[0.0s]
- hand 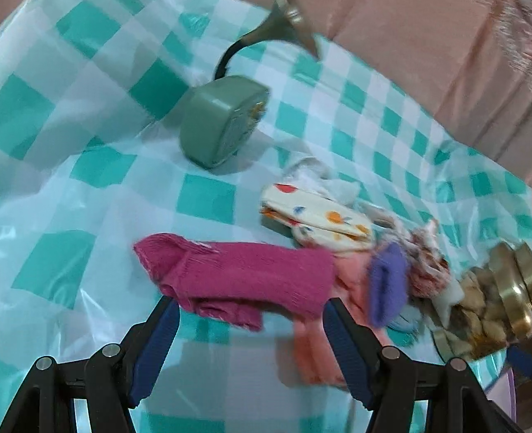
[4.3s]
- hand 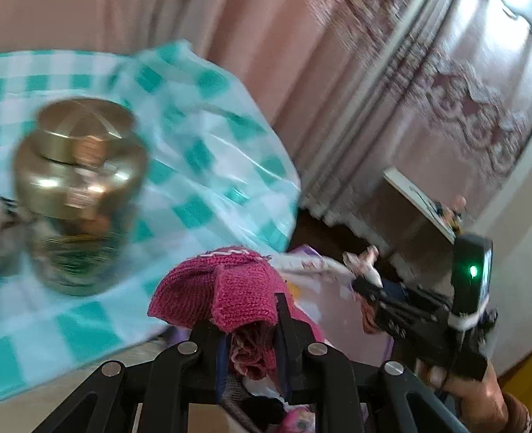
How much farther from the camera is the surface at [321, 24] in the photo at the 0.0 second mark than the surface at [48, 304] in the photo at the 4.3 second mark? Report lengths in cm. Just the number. 21.6
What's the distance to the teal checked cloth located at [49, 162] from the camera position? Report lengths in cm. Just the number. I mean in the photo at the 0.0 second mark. 15.8
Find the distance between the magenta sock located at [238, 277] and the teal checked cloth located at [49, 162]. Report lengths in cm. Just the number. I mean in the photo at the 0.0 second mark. 19.3
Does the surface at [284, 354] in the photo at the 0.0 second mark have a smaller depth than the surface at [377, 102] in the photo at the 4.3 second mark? Yes
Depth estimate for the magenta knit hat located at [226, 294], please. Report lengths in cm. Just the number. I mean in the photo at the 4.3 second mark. 9.7
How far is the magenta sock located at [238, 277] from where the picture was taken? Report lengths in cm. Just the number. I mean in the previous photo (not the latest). 16.2
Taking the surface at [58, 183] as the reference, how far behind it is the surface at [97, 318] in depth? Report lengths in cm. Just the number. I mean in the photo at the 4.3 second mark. 6.5
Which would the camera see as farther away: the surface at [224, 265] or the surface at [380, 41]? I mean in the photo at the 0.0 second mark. surface at [380, 41]
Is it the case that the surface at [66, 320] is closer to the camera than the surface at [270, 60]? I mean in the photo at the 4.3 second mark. Yes
